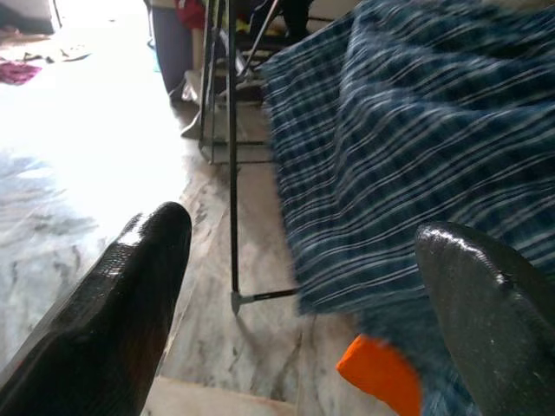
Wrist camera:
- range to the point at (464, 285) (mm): 78
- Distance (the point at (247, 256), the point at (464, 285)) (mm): 973
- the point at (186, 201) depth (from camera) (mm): 1169
